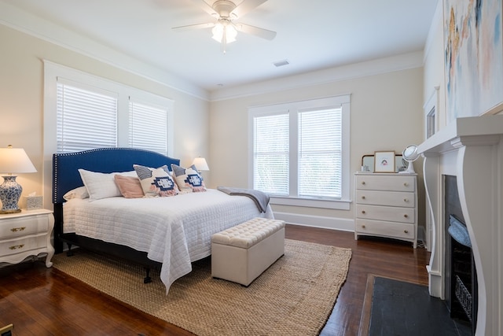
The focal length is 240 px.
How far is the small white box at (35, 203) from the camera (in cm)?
269.3
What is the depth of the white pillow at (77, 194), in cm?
299.4
